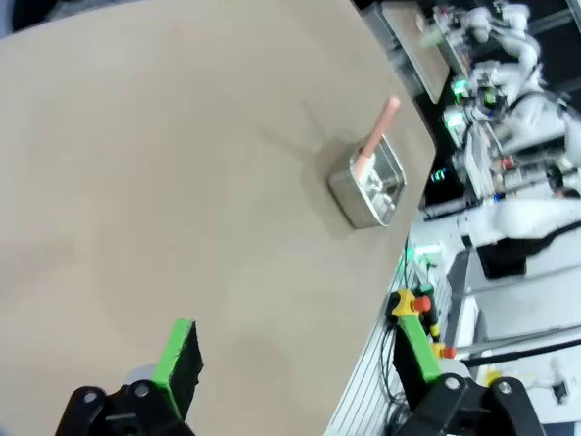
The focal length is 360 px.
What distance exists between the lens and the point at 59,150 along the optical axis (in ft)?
0.892

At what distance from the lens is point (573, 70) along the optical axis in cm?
292.6

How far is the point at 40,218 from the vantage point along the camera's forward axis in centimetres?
24.7

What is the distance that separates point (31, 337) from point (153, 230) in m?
0.154

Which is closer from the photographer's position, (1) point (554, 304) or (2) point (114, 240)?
(2) point (114, 240)

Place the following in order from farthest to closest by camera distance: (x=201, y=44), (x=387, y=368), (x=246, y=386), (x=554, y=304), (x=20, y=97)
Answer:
1. (x=554, y=304)
2. (x=387, y=368)
3. (x=201, y=44)
4. (x=246, y=386)
5. (x=20, y=97)

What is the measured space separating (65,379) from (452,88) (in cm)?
274.3

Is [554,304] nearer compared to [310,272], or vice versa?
[310,272]

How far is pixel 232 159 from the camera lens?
428 mm

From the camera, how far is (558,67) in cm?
303.7

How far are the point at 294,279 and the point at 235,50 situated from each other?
341 mm

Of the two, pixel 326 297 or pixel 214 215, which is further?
pixel 326 297

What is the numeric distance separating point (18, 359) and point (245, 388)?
23.2 centimetres

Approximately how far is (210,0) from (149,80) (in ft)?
0.713

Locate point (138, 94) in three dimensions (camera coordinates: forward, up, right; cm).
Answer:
(34.9, 13.5, -16.5)

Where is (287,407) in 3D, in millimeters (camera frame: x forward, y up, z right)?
(381, -224, -4)

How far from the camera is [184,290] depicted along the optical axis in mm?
333

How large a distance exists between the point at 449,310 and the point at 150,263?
1.243 metres

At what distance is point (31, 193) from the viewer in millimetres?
245

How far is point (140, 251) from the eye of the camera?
0.311 meters

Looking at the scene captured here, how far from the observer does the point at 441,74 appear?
2.134 metres

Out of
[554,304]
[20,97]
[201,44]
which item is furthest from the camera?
[554,304]

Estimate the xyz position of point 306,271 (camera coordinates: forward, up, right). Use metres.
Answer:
(0.471, -0.072, 0.021)
